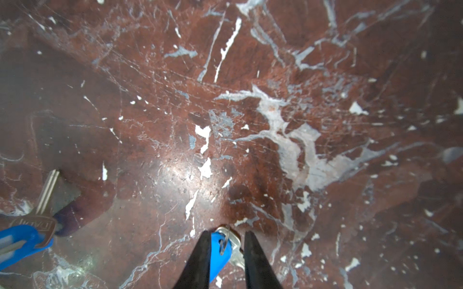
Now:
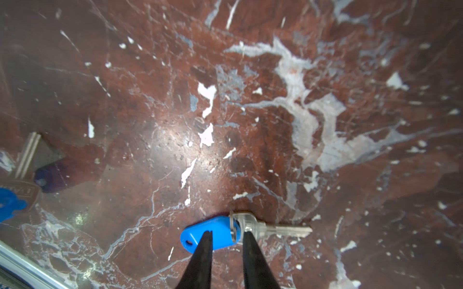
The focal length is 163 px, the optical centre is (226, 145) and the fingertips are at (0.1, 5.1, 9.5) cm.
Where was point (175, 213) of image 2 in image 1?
[181, 246]
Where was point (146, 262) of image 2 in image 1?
out of view
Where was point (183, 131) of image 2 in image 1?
[184, 167]
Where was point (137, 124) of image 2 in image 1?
[145, 164]
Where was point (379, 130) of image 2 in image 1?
[353, 149]
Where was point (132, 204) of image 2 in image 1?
[141, 241]
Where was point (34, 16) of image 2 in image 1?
[64, 87]
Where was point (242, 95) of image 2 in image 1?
[232, 132]
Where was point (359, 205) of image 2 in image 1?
[353, 220]
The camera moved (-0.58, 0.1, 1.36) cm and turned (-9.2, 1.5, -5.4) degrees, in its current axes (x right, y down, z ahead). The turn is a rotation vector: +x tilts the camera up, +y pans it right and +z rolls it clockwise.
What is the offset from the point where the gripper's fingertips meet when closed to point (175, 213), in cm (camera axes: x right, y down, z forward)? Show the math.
Match in image 1: (181, 246)
Lens distortion: small
Without the rotation = (181, 246) rotated by (9.2, -1.5, 5.4) degrees = (173, 209)
Shift in y = 209 - 213 = -4 px, too small to triangulate
Depth by eye: about 11.9 cm
Right of the camera: about -3.7 cm
Down from the camera: about 4.6 cm
From the fingertips = (right, down, depth) - fingertips = (-3.7, 4.6, 11.9) - (0.1, 5.1, 9.5) = (-3.8, -0.5, 2.4) cm
Between the fingers? no
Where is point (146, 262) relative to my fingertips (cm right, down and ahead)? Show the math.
Match in image 1: out of view, so can't triangulate
Depth by eye: about 14.1 cm
Right of the camera: about -6.9 cm
Down from the camera: about 9.5 cm
From the fingertips = (right, down, depth) - fingertips = (-6.9, 9.5, 14.1) - (0.1, 5.1, 9.5) = (-7.0, 4.4, 4.6) cm
Between the fingers? no
